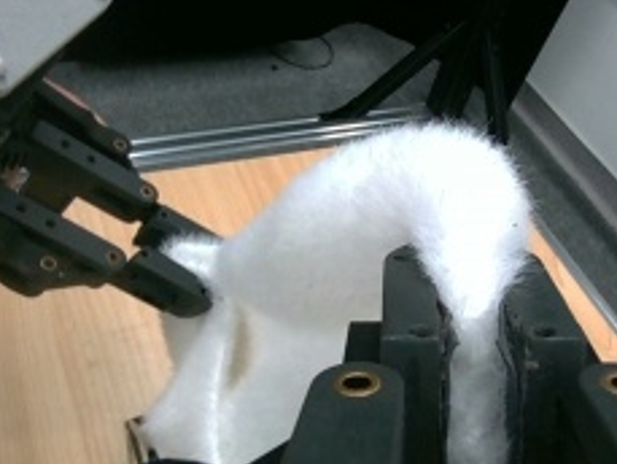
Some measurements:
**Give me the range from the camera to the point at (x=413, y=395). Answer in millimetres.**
79

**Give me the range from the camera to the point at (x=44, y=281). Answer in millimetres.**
215

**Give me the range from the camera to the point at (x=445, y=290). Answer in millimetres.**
96

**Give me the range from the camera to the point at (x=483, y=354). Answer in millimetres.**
87

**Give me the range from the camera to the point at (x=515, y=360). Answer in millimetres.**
79

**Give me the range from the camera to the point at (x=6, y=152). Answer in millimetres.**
218

